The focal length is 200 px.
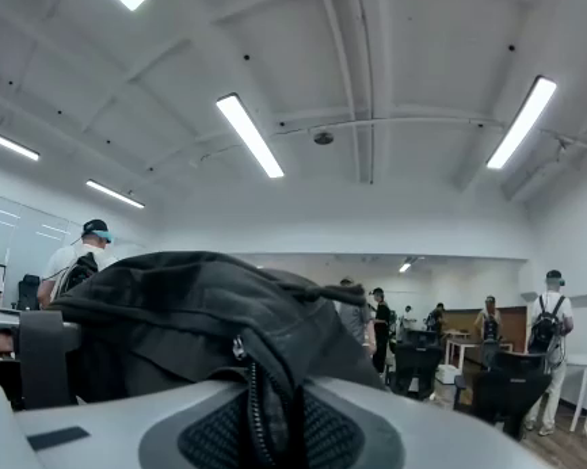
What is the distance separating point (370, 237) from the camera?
3.25 m

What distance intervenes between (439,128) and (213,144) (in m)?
3.44

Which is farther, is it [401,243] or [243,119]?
[401,243]

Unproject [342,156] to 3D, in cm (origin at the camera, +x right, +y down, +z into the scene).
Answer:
(79.6, -128.7, 331.0)

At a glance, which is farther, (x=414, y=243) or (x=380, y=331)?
(x=380, y=331)

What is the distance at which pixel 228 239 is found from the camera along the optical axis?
13.292 ft

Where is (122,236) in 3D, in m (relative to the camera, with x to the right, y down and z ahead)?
(-4.100, -0.101, 4.057)

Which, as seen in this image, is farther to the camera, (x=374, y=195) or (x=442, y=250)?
(x=374, y=195)

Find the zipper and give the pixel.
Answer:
(252, 418)

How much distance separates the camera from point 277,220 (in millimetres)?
3866

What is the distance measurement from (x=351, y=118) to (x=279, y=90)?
36.98 inches

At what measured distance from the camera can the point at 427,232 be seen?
3.02 m

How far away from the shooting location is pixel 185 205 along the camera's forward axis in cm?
474.7

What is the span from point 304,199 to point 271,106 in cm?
171.9

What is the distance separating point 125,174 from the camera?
3596mm

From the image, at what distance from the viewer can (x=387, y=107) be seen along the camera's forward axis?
7.120ft

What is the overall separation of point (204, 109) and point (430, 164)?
355.7 centimetres

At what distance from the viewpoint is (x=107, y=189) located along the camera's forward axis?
2.80m
